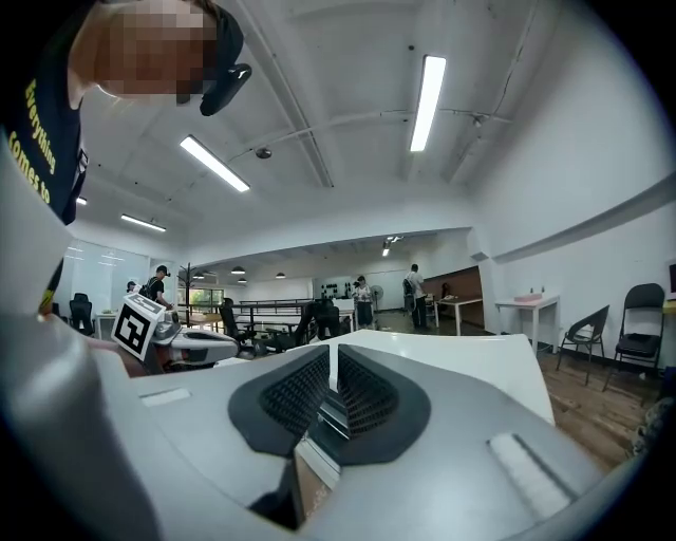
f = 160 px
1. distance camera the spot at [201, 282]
457.8 cm.
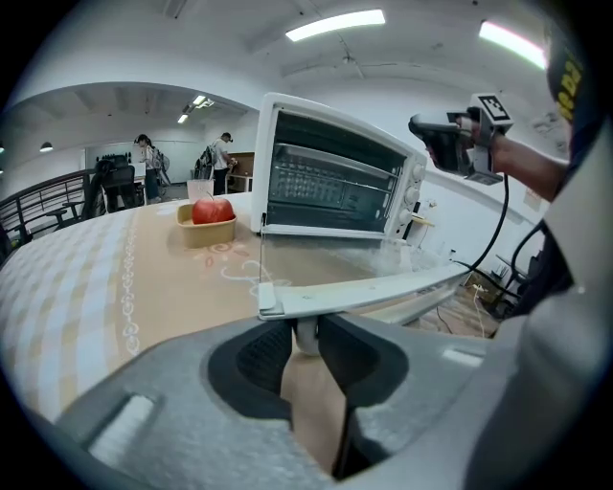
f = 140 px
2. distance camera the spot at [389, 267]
26.3 cm.
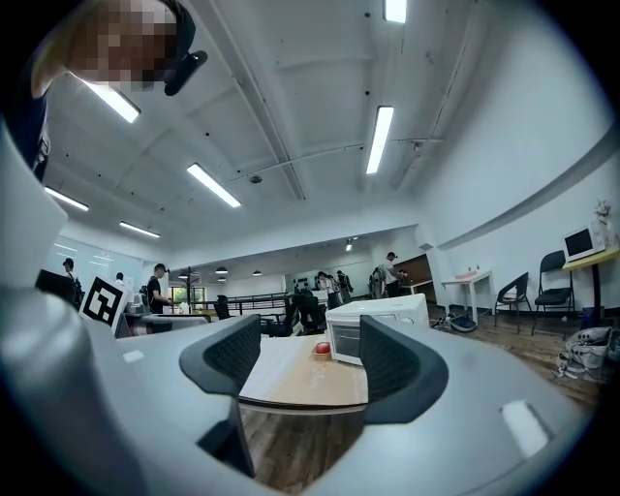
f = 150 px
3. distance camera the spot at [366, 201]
344.1 cm.
